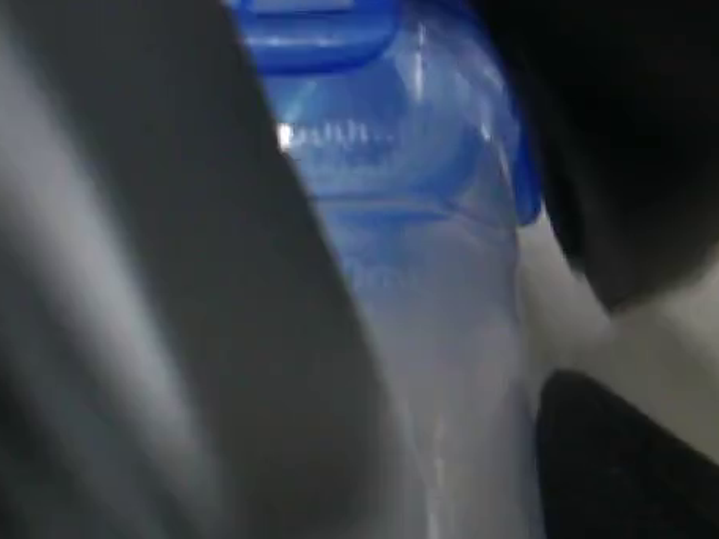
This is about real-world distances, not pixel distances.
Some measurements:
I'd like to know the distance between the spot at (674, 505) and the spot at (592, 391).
That's roughly 2.8 centimeters.
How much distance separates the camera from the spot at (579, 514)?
The depth is 10.6 centimeters.
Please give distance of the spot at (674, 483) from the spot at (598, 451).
approx 1.4 centimeters
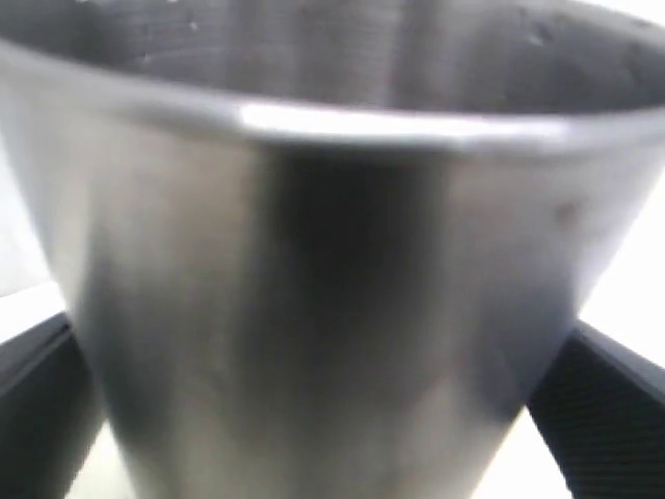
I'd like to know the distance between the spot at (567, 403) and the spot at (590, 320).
That's roughly 14.5 centimeters.
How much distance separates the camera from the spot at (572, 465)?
The depth is 10.1 centimeters.
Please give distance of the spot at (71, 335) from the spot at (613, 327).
approx 22.0 centimeters
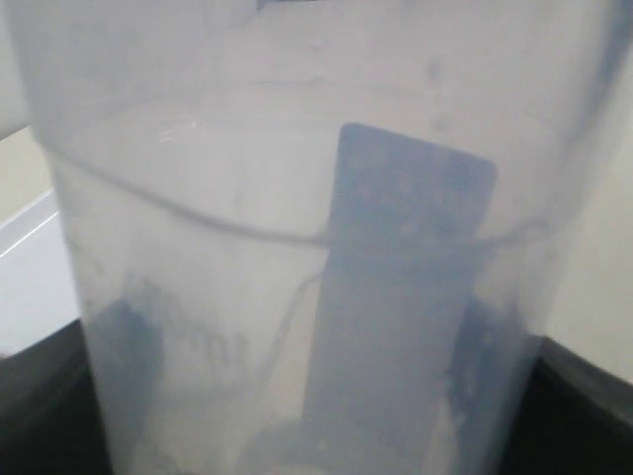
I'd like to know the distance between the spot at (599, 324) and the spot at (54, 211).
That's roughly 30.6 centimeters.
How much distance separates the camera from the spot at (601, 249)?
The depth is 23.5 centimeters.
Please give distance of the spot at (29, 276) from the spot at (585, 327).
approx 26.7 centimeters
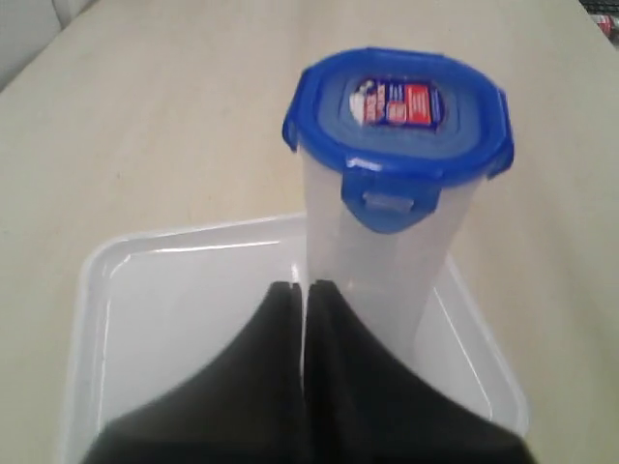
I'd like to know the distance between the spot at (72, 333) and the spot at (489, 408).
That's roughly 25.8 centimeters.
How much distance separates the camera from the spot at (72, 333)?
The depth is 30.3 centimeters.
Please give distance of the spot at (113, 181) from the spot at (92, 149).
approx 5.1 centimeters
